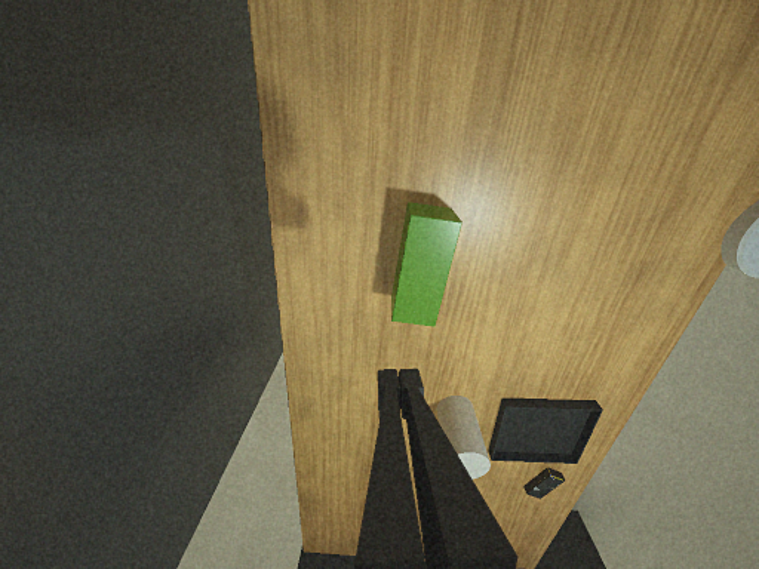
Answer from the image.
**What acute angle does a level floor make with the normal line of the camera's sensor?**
Around 63°

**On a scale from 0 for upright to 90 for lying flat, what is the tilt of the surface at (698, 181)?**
Around 90°

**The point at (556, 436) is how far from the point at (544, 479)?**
Around 0.093 m

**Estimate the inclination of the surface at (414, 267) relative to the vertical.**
Around 90°

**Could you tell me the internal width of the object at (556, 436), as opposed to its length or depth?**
Around 0.115 m

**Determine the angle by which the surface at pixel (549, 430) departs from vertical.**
Around 90°

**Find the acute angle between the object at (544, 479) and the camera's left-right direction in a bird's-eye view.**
Around 63°

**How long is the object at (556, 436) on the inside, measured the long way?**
Around 0.129 m

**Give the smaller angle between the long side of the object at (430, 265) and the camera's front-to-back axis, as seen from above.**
Around 3°

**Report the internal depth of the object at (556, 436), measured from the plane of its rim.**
Around 0.014 m

